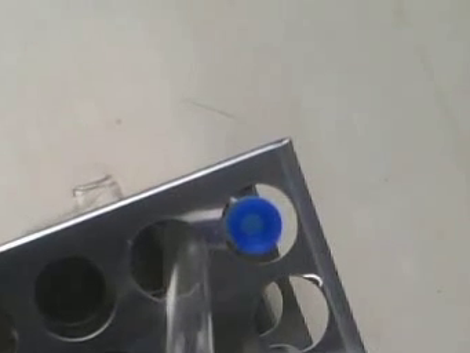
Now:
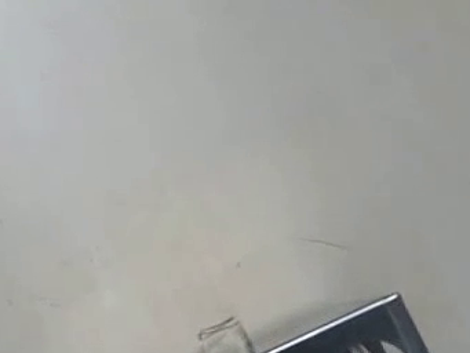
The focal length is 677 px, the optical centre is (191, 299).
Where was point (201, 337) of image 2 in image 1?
[76, 193]
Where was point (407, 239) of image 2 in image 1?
[288, 111]
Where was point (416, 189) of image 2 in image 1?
[302, 61]
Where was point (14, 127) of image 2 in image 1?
out of view
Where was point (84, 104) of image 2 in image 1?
out of view
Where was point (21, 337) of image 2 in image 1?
out of view
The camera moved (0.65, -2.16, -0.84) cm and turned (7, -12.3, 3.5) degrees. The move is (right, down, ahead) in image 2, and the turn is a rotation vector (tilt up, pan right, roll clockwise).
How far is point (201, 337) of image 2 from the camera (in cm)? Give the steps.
In image 1: (76, 193)
Lens distortion: small
Without the rotation = (76, 193) rotated by (-7, 12.3, -3.5) degrees = (219, 280)
Parallax in y = 280 − 337 = -57 px
Pixels from centre = 280 − 299 = -19 px
Depth = (focal length × move down − pixels from centre × move ahead) / parallax = (677 × (-2.16) − (-19) × (-0.84)) / (-57) = (-1462.32 − 15.96) / (-57) = -1478.28 / (-57) = 25.9 cm
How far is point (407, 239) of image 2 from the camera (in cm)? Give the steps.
In image 1: (288, 111)
Lens distortion: small
Without the rotation = (288, 111) rotated by (-7, 12.3, -3.5) degrees = (429, 180)
Parallax in y = 180 − 239 = -59 px
Pixels from centre = 180 − 299 = -119 px
Depth = (focal length × move down − pixels from centre × move ahead) / parallax = (677 × (-2.16) − (-119) × (-0.84)) / (-59) = (-1462.32 − 99.96) / (-59) = -1562.28 / (-59) = 26.5 cm
